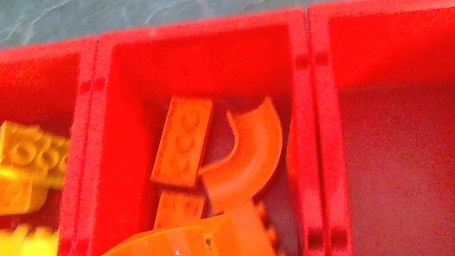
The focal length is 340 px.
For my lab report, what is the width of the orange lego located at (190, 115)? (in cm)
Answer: 3.2 centimeters.
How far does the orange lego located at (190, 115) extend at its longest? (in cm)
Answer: 6.4 centimeters.
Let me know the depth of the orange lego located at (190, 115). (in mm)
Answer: 245 millimeters.
